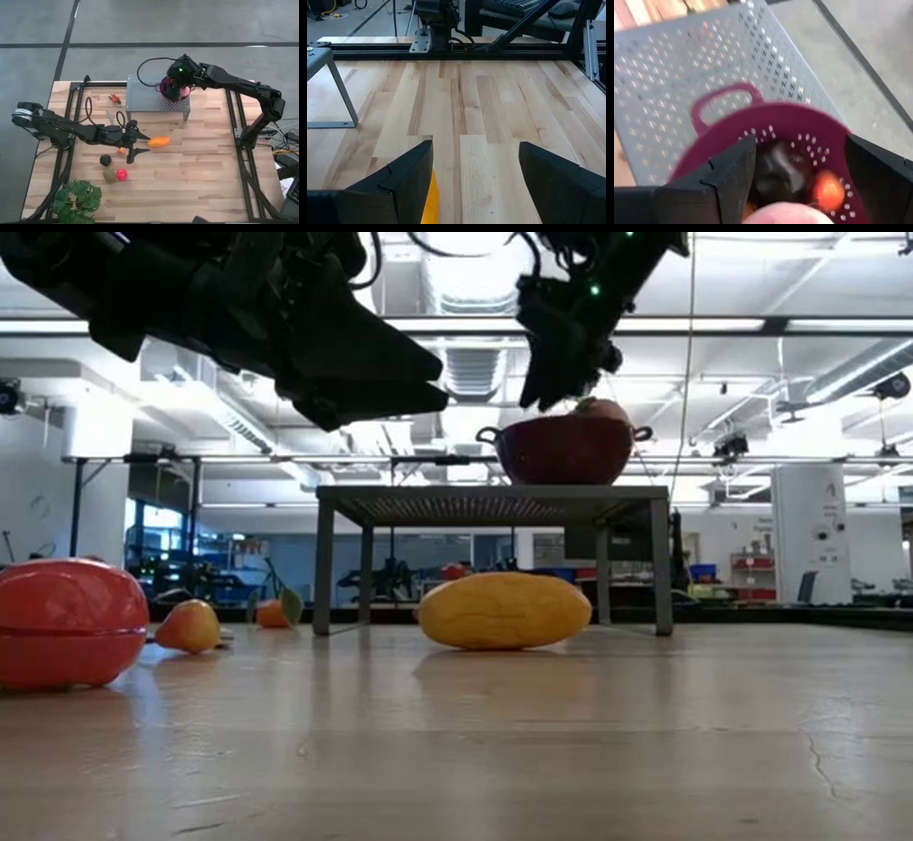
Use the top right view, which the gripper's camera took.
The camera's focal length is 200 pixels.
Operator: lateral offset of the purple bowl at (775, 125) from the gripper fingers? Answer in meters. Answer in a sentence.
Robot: The horizontal offset in the image from the tool tip to the purple bowl at (775, 125) is 0.019m left.
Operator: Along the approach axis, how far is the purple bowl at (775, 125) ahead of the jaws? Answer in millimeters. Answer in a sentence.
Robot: The approach depth from the fingertips to the purple bowl at (775, 125) is about 51mm.
